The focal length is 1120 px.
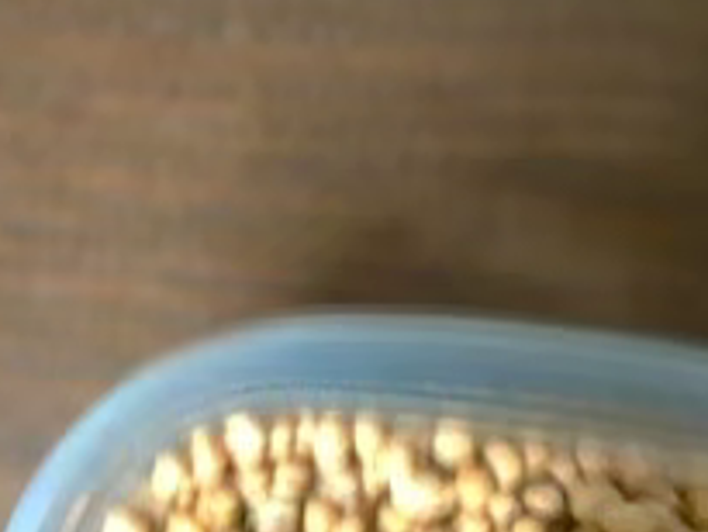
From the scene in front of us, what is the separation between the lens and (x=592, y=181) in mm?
218

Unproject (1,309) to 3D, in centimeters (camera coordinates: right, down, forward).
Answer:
(-6.8, 0.9, 22.4)

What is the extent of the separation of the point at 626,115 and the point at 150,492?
121 millimetres

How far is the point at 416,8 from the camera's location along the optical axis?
0.225m

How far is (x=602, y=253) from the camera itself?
0.708ft

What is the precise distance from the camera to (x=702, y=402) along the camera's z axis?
0.148 metres

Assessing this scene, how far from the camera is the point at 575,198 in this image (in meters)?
0.218

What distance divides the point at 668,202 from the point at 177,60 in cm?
10.0

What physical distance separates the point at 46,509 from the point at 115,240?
0.287 ft

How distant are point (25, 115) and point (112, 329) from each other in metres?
0.046

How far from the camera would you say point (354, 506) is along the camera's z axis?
0.514 feet

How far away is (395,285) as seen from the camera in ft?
0.716

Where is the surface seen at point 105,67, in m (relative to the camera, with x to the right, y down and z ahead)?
(-0.048, -0.039, 0.228)

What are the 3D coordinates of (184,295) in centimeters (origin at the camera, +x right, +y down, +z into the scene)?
(-3.2, 0.6, 22.1)

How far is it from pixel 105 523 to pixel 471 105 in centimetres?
11.2

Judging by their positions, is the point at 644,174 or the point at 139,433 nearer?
the point at 139,433

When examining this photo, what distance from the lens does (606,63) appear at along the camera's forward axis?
22.1 centimetres

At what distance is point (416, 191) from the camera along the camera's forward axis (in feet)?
0.723

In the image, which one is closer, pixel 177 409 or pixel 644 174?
pixel 177 409

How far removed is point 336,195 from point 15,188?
0.063 m
